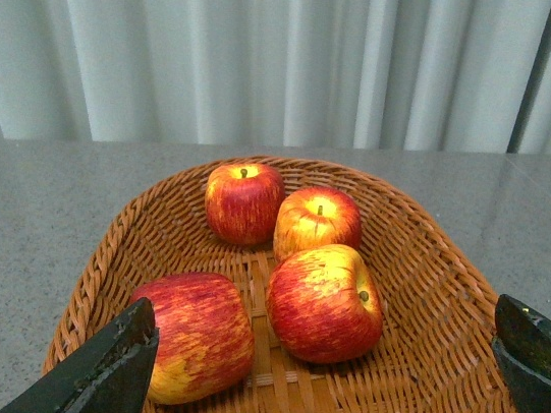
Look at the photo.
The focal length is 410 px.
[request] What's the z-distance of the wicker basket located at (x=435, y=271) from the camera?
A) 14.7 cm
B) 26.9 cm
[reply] B)
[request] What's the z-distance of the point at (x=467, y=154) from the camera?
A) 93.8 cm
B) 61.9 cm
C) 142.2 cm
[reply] B)
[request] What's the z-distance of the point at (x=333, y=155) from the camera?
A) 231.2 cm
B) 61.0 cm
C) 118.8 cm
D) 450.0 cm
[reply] B)
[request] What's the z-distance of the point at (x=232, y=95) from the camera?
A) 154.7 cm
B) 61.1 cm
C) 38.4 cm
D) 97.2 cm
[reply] B)
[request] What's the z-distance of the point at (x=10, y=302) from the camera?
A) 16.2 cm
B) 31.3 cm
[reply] B)
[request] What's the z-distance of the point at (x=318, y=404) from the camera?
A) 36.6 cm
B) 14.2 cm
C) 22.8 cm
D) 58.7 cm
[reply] C)
